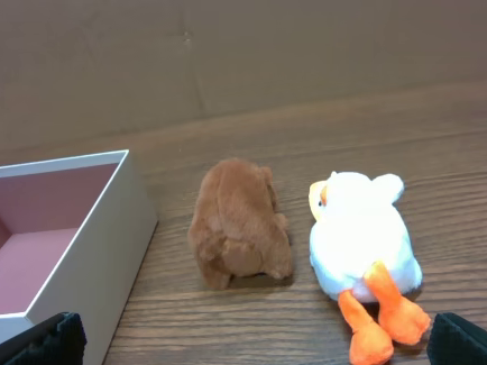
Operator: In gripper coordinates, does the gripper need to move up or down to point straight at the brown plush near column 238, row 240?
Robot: In gripper coordinates, pointing straight at the brown plush near column 238, row 240 requires the gripper to move down.
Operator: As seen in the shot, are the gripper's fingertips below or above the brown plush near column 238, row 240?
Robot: In the shot, the gripper's fingertips are below the brown plush near column 238, row 240.
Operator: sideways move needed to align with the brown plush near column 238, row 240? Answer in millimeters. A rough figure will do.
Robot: The left-right offset of the brown plush near column 238, row 240 with respect to the end effector is 11mm to the left.
